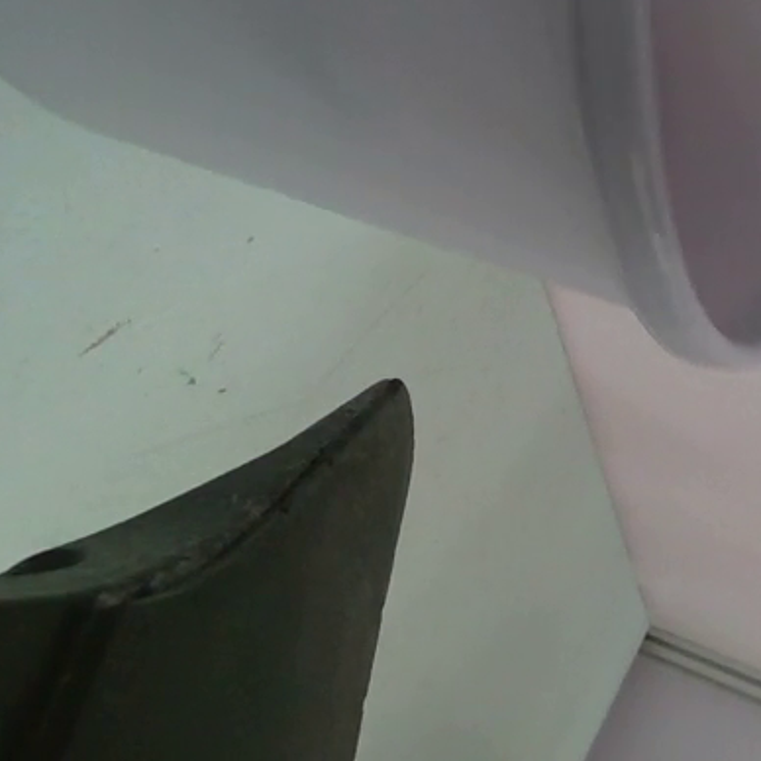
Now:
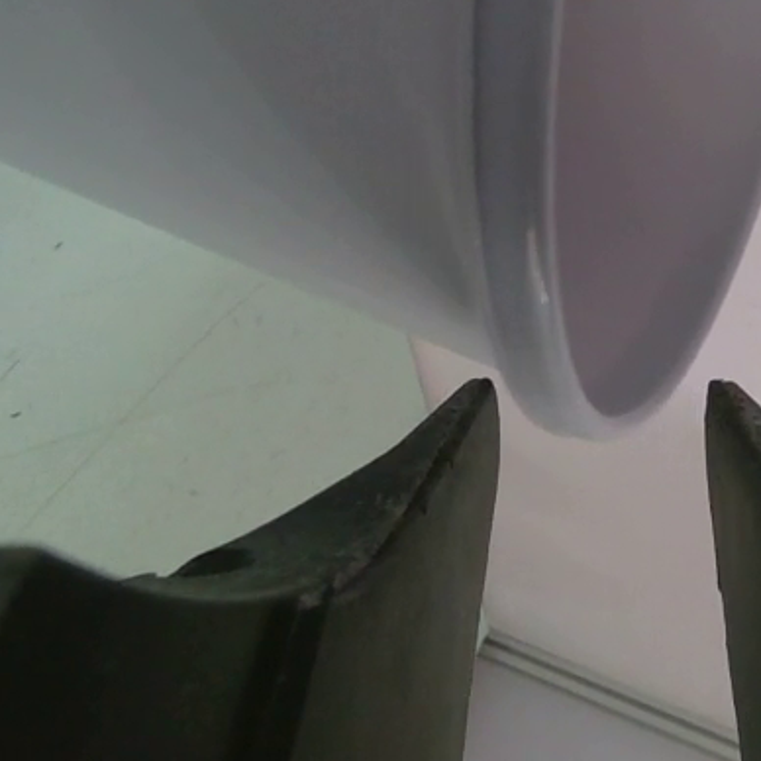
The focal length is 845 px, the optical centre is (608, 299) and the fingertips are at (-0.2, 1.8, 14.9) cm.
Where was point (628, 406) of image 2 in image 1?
out of view
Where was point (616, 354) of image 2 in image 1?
[744, 293]
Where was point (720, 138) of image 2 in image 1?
out of view
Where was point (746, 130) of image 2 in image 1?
out of view
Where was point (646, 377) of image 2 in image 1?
out of view
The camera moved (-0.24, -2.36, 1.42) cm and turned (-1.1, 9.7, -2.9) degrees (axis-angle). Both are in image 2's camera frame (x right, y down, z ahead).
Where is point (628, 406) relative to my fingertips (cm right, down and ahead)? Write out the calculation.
Same point in image 1: out of view, so can't triangulate
Depth ≈ 21.7 cm
Right of the camera = (x - centre x) * depth / focal length = (628 - 608) * 21.7 / 845 = 0.5 cm
Down from the camera = (y - centre y) * depth / focal length = (406 - 299) * 21.7 / 845 = 2.7 cm
From the fingertips = (right, down, depth) - fingertips = (0.5, 2.7, 21.7) - (-0.2, 1.8, 14.9) = (0.7, 0.9, 6.8) cm
Is that point where the fingertips would close? no
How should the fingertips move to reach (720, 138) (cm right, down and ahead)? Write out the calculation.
Same point in image 1: out of view, so can't triangulate
Depth ≈ 31.8 cm
Right of the camera = (x - centre x) * depth / focal length = (720 - 608) * 31.8 / 845 = 4.2 cm
Down from the camera = (y - centre y) * depth / focal length = (138 - 299) * 31.8 / 845 = -6.1 cm
From the fingertips = (right, down, depth) - fingertips = (4.2, -6.1, 31.8) - (-0.2, 1.8, 14.9) = (4.4, -7.9, 16.9) cm
Is that point where the fingertips would close? no
